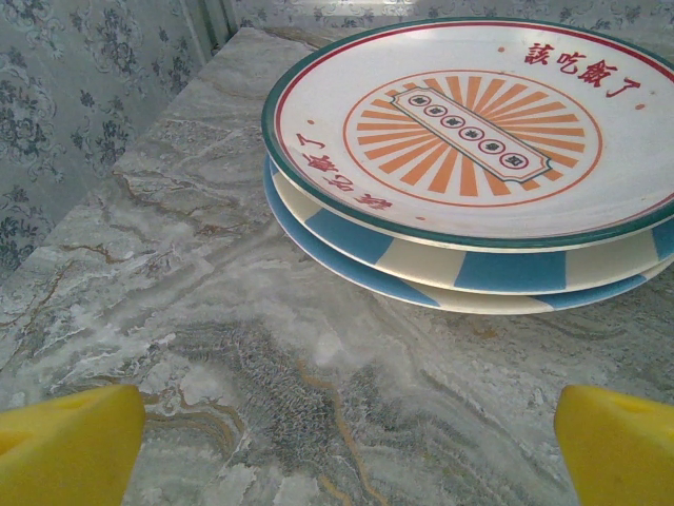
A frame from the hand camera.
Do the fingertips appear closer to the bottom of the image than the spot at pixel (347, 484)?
no
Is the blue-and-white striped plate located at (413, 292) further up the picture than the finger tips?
yes
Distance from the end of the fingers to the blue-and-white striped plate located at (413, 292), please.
6.2 cm
